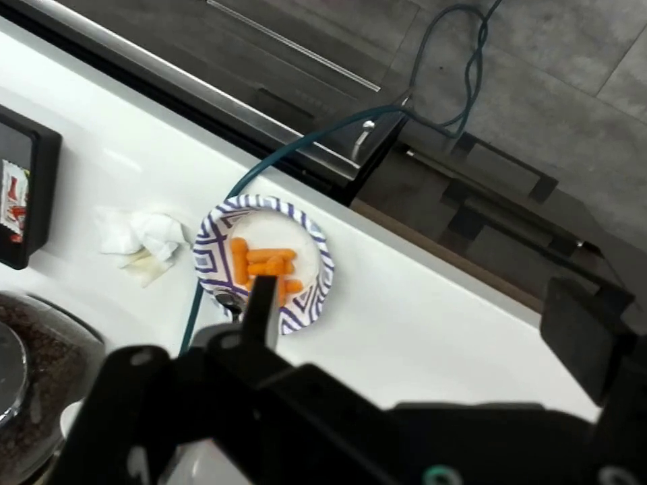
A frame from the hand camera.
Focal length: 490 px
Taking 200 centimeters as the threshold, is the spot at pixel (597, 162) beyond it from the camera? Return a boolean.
False
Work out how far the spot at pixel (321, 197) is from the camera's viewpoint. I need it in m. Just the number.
0.517
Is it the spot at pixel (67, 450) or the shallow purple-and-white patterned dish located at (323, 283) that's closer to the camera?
spot at pixel (67, 450)
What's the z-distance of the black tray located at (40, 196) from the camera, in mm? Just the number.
534
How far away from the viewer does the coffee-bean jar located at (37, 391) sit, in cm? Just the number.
53.2
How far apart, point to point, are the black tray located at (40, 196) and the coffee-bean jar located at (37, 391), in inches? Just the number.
8.3
